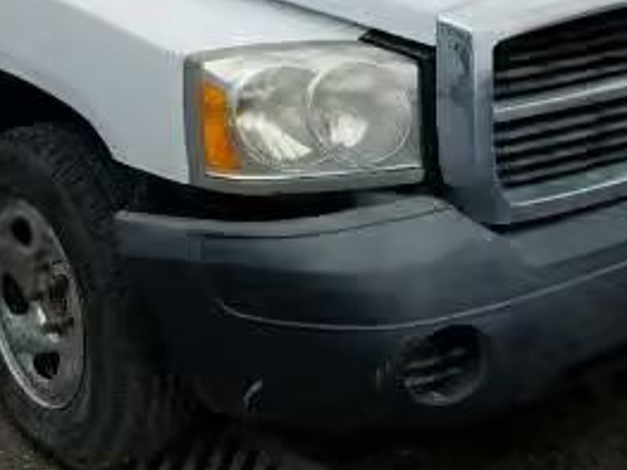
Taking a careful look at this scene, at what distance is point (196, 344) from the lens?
2403mm

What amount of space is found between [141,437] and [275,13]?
0.93 m

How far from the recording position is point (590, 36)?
2.53m

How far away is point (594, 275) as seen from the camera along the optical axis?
2442 millimetres

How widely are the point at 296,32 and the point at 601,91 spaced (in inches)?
24.4

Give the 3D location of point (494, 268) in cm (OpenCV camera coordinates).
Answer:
(32, 6, 233)

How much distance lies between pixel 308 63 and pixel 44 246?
0.86 metres

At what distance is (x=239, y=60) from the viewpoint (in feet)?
7.51

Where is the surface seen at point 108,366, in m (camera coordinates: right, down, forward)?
(-0.42, 0.27, 2.64)

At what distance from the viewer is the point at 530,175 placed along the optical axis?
248 centimetres

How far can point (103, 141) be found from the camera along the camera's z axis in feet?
8.40

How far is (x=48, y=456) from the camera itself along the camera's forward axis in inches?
118

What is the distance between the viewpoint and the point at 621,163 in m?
2.63

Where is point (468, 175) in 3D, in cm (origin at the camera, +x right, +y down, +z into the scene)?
(28, -11, 235)

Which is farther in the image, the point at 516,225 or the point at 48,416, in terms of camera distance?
the point at 48,416

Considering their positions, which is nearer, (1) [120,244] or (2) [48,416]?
(1) [120,244]

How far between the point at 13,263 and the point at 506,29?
130cm

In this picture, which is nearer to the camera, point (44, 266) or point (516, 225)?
point (516, 225)

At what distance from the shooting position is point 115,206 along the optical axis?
2563 millimetres

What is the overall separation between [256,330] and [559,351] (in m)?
0.56

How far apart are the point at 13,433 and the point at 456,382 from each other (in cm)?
123
